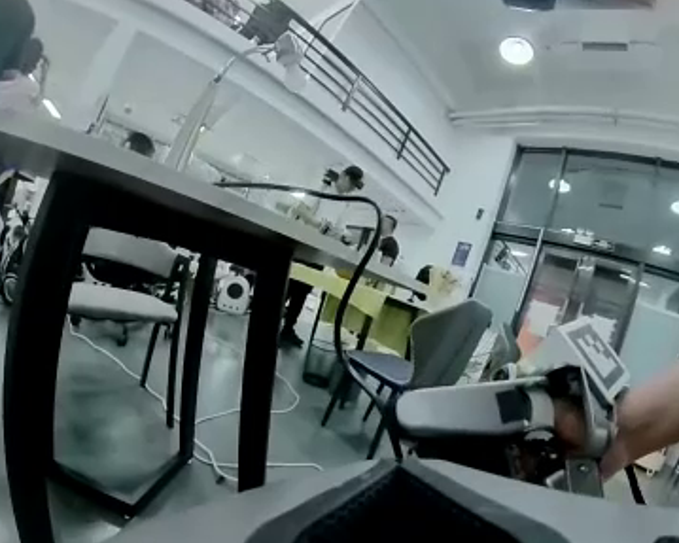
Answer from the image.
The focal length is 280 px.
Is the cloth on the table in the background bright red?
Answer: No, the cloth on the background table is yellow-green.
I want to know how far the surface at (394, 326) is from the camera.
Answer: 2.01 m
Let me know the depth of the office chair located at (443, 362).
Answer: 1.04 m
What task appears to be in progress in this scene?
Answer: Handling or adjusting a marker-bearing gripper device
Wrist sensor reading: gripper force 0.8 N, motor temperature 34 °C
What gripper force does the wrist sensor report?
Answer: The reported gripper force is 0.8 N.
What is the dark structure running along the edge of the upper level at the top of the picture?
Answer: It is a metal railing.
